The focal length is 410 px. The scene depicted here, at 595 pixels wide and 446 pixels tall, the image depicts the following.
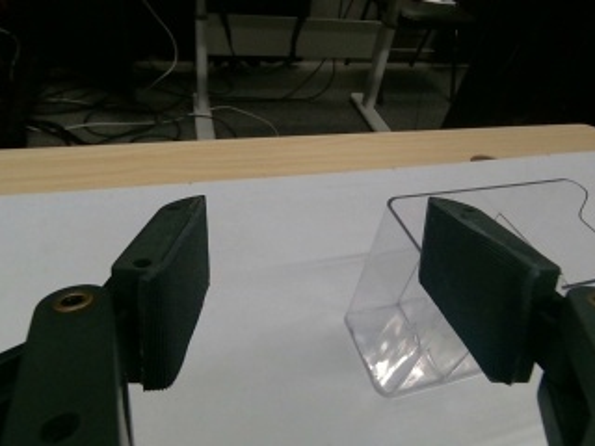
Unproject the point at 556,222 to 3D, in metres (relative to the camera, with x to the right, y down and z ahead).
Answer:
(0.162, -0.001, 0.253)

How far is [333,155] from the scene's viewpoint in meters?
0.454

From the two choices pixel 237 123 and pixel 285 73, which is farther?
pixel 285 73

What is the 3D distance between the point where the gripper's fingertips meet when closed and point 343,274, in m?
0.196

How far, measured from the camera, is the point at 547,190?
24.3cm

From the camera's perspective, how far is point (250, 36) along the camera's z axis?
1492mm

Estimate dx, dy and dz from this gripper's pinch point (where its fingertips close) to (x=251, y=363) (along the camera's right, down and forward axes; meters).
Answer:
(-0.035, 0.082, 0.130)

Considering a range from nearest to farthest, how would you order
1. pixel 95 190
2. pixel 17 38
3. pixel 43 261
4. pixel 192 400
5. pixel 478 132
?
pixel 192 400 → pixel 43 261 → pixel 95 190 → pixel 478 132 → pixel 17 38

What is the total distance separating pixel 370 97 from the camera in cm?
178.4

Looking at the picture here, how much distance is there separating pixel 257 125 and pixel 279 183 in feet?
4.465

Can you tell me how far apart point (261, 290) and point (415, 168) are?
22.5 cm

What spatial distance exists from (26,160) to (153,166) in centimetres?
11.8

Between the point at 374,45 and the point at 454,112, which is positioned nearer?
the point at 454,112

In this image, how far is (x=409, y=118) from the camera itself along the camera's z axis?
1.854m

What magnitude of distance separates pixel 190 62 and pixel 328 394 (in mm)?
2034

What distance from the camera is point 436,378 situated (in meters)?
0.247

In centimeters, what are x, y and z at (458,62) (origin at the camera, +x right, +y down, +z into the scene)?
(90.1, -90.1, 226.6)

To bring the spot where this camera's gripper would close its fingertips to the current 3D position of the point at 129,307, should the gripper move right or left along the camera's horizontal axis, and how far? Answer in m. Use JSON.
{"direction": "left", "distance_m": 0.039}

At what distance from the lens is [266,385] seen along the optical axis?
233 millimetres

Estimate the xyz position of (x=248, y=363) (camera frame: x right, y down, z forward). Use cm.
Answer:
(-3.0, 8.4, 24.2)

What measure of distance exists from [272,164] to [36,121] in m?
1.440

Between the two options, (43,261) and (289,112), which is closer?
(43,261)

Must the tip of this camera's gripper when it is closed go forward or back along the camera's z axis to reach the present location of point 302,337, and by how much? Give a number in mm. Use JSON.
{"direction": "forward", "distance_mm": 148}

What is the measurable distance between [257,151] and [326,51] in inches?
52.59

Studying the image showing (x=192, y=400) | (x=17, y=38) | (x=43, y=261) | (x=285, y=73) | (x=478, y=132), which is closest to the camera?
(x=192, y=400)

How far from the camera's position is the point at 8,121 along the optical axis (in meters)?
1.264

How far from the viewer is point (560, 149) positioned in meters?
0.529
